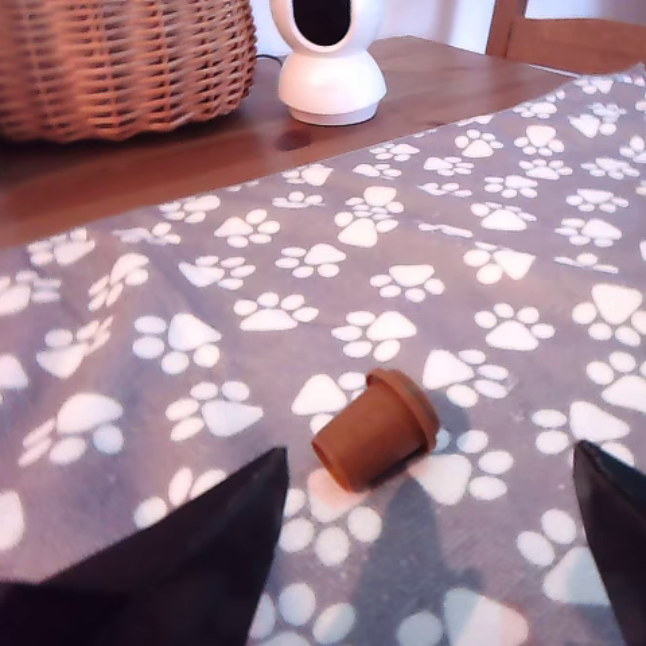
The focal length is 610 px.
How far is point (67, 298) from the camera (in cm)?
26.5
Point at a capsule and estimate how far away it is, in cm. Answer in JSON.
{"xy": [374, 431], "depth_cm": 18.1}
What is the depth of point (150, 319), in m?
0.24
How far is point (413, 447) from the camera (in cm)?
18.8
